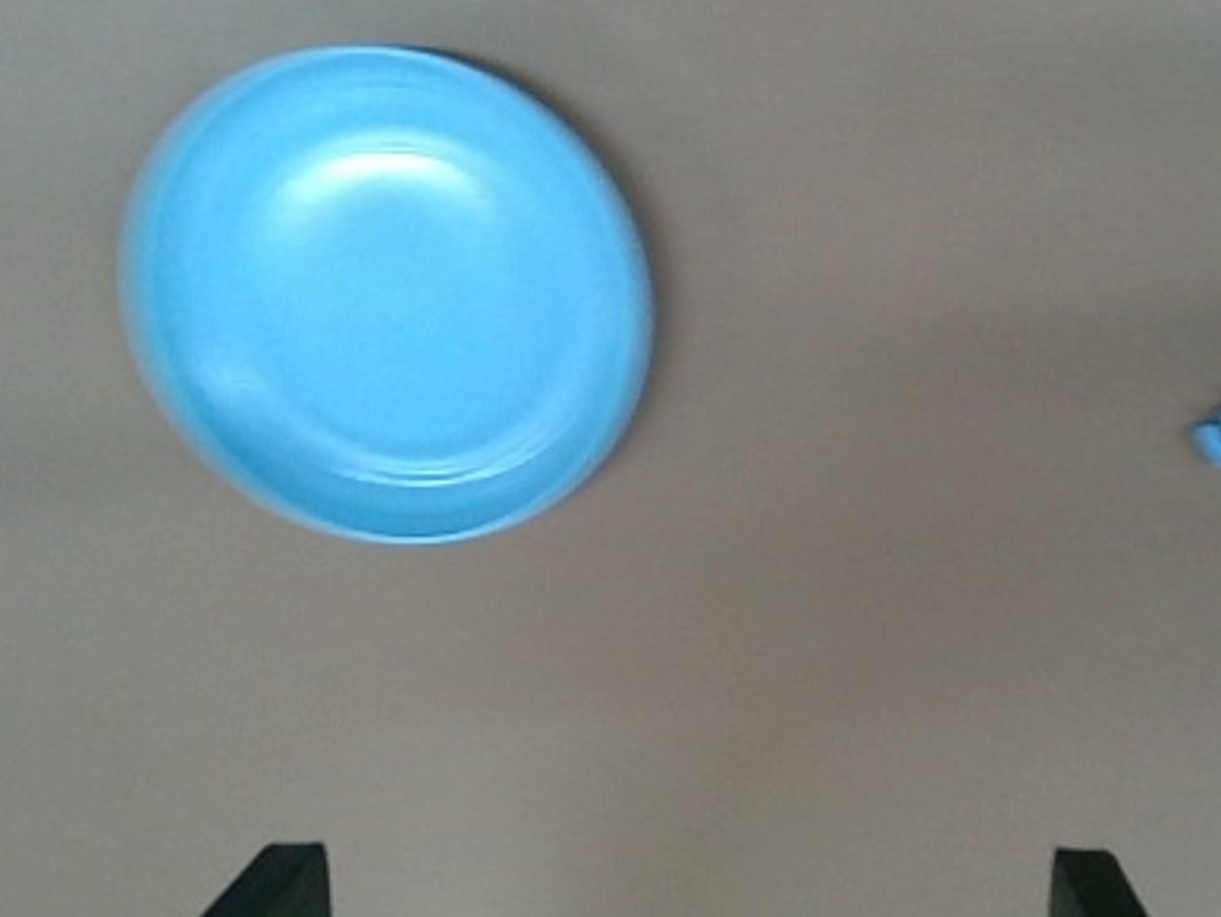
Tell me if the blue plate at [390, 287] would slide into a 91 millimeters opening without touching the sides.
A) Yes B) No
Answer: B
